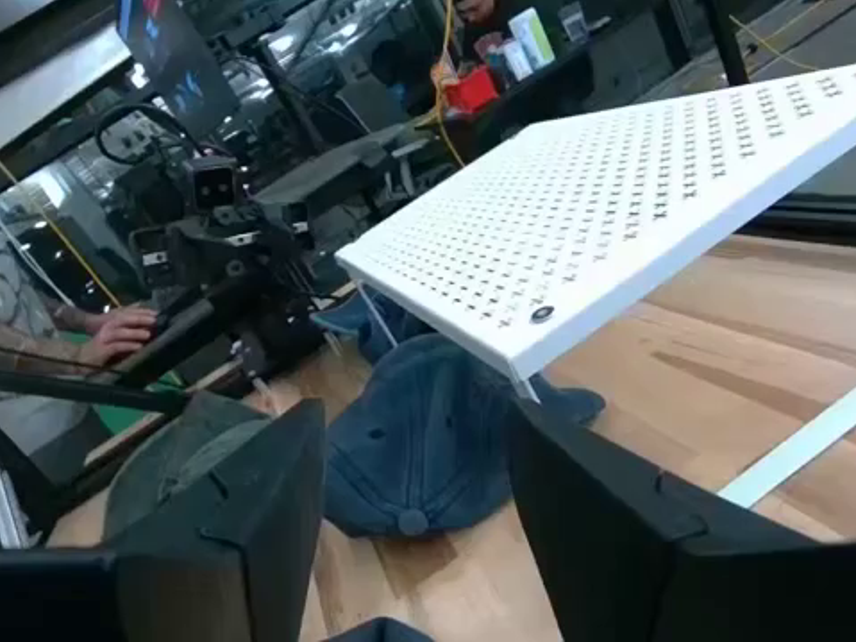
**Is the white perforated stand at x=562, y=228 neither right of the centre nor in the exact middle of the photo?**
No.

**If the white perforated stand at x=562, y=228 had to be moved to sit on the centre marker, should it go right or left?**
Left.

